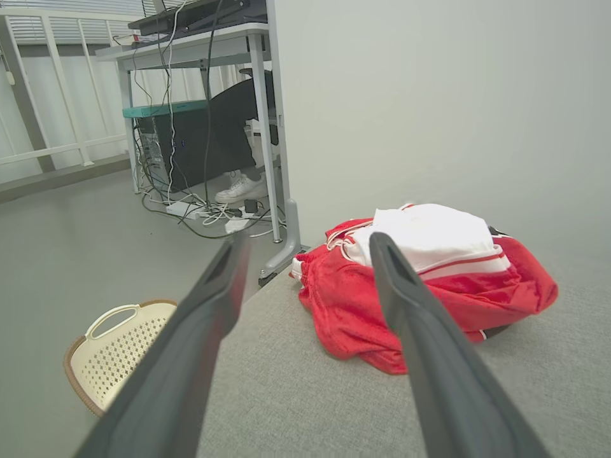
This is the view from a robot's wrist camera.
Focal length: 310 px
Measured point to point, the surface at x=349, y=299 and the surface at x=18, y=211 are 2.69 m apart.
In this image, the depth of the surface at x=349, y=299 is roughly 0.29 m.
Seen from the camera, of the surface at x=155, y=35 and the surface at x=387, y=288 the further one is the surface at x=155, y=35.
